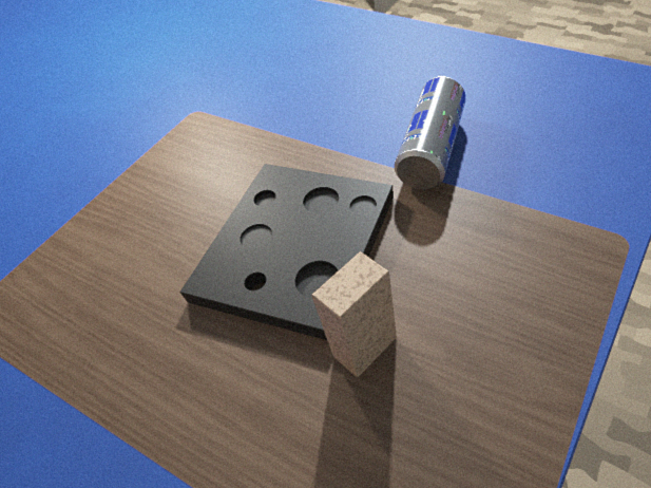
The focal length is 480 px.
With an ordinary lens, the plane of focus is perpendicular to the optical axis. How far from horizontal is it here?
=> about 41°
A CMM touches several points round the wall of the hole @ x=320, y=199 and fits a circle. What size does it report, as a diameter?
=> about 4 centimetres
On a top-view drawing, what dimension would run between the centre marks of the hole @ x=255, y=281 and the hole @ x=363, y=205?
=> about 13 centimetres
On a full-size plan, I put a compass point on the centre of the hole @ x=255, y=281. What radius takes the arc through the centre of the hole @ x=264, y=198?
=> about 11 centimetres
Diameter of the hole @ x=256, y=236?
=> about 3 centimetres
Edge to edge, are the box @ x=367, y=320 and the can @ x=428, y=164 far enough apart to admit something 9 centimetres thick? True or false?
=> true
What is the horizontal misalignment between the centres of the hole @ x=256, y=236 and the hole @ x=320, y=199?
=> about 8 centimetres
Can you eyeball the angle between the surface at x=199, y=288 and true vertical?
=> about 90°
